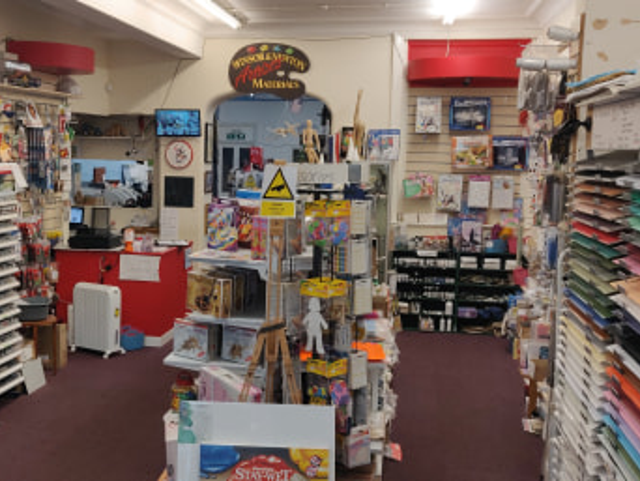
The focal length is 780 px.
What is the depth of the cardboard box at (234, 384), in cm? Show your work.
Edges: (198, 388), (262, 391)
True span ≈ 34.2 cm
Span in the image = √((262 - 198)² + (391 - 388)²) = 64 px
Depth = focal length · true span / span in the image = 780 · 34.2 / 64 = 416.8 cm
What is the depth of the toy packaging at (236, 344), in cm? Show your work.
Edges: (238, 326), (238, 362)
True span ≈ 22.8 cm
Span in the image = 362 - 326 = 36 px
Depth = focal length · true span / span in the image = 780 · 22.8 / 36 = 494.0 cm
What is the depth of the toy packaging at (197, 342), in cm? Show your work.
Edges: (172, 339), (221, 339)
True span ≈ 30.8 cm
Span in the image = 221 - 172 = 49 px
Depth = focal length · true span / span in the image = 780 · 30.8 / 49 = 490.3 cm
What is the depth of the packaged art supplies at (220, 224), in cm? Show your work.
Edges: (222, 203), (222, 250)
True span ≈ 31.6 cm
Span in the image = 250 - 203 = 47 px
Depth = focal length · true span / span in the image = 780 · 31.6 / 47 = 524.4 cm
